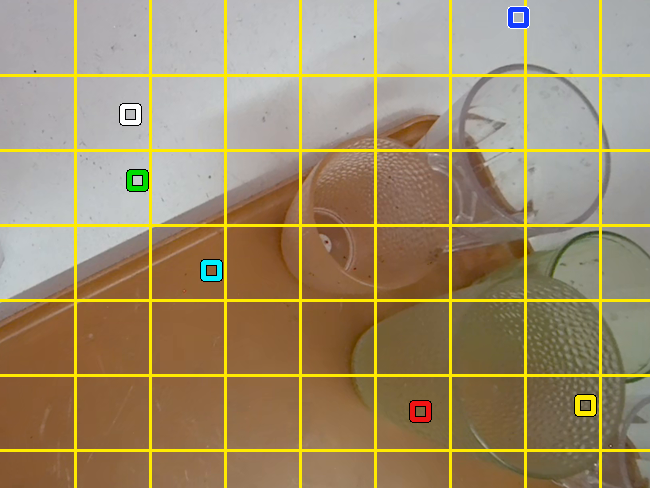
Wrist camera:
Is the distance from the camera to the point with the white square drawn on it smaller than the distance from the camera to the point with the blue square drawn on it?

Yes.

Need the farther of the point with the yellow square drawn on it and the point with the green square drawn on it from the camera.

The point with the green square drawn on it.

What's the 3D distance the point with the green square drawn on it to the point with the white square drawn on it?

4.1 centimetres.

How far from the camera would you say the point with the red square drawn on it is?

27.2 centimetres.

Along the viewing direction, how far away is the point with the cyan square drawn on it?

32.4 centimetres.

